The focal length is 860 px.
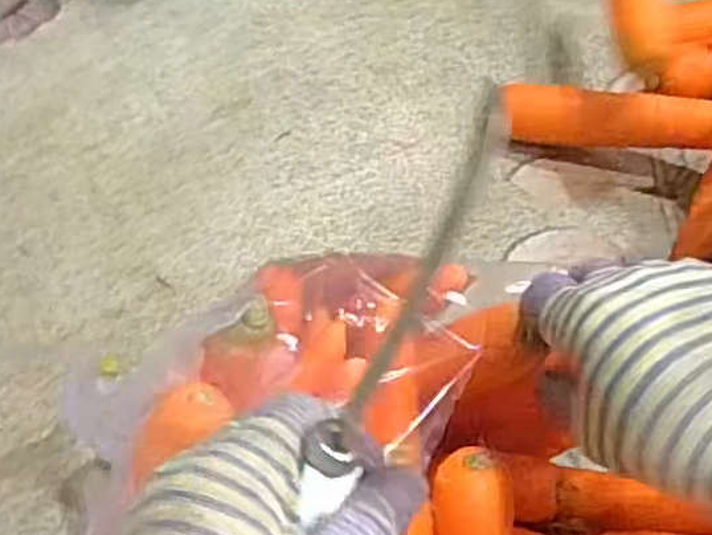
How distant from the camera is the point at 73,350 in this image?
553mm

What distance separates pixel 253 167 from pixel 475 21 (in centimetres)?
21.4

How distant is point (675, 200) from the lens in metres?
0.58

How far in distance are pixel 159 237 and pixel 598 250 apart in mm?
296

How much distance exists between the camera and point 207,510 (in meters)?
0.24

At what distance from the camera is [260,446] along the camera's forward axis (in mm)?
254

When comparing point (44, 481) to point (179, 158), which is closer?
point (44, 481)

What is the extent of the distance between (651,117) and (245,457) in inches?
16.36

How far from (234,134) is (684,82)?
1.026ft

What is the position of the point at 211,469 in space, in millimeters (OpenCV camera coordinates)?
(-42, 59, 246)

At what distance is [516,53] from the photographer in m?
0.66

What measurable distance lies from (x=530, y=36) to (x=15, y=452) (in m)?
0.47

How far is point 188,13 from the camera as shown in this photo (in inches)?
27.94

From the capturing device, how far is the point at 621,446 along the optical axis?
0.29 metres

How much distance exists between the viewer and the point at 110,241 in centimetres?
59.2

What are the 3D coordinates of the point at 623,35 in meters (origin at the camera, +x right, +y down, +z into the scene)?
(0.167, -0.144, 0.546)

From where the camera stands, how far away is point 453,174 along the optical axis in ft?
1.97

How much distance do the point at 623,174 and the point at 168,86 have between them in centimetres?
34.3

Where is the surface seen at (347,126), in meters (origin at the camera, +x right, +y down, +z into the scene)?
(-0.007, -0.100, 0.622)

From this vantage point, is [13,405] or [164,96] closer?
[13,405]
